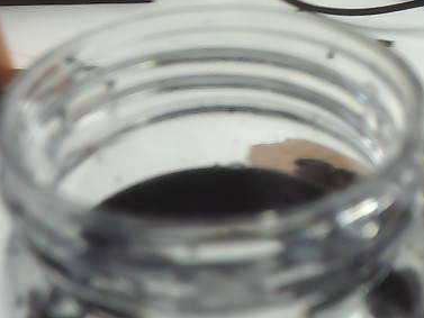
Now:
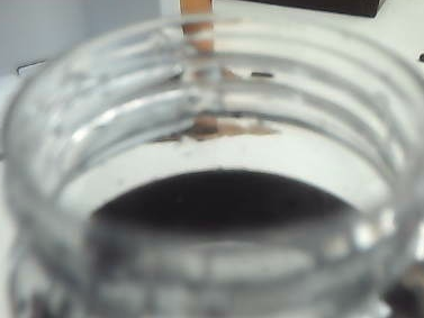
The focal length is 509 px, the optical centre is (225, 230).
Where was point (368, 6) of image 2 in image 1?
out of view
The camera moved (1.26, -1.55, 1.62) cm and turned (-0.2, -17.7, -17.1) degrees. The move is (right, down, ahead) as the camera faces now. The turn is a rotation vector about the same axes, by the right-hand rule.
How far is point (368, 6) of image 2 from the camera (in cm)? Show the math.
In image 1: out of view, so can't triangulate
Estimated depth ≈ 39.3 cm
